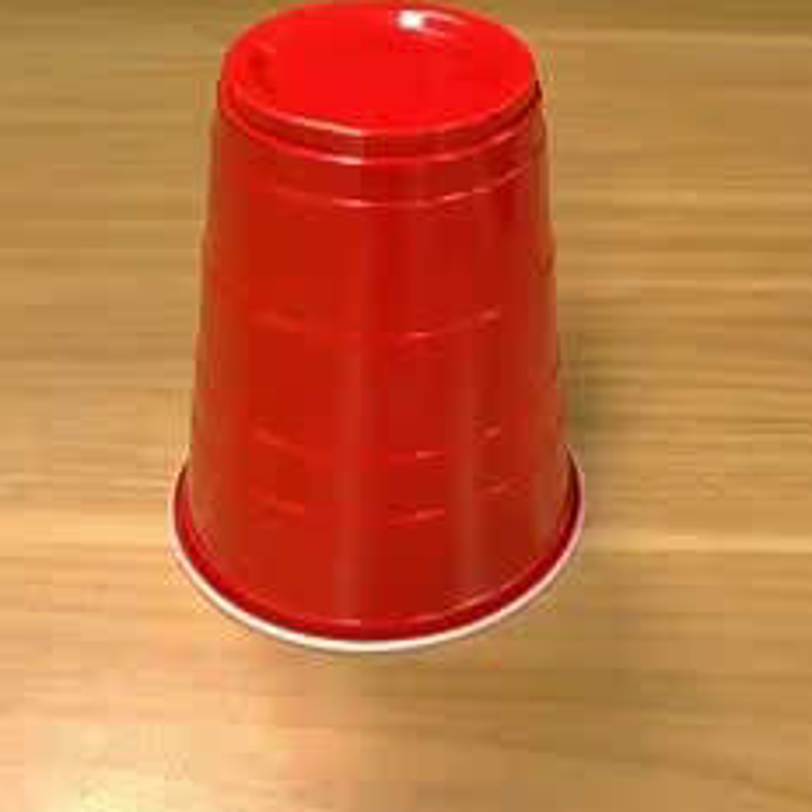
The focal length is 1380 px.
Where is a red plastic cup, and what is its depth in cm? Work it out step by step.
Position in the image: (376, 484)
Endpoints: (378, 1), (378, 645)
Apparent size = 645 - 1 = 644 px
Physical size ~ 13.5 cm
Depth = focal length * physical size / apparent size = 1380 * 13.5 / 644 = 28.9 cm
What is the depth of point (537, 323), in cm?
27.7
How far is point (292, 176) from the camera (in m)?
0.246
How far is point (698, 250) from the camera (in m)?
0.427
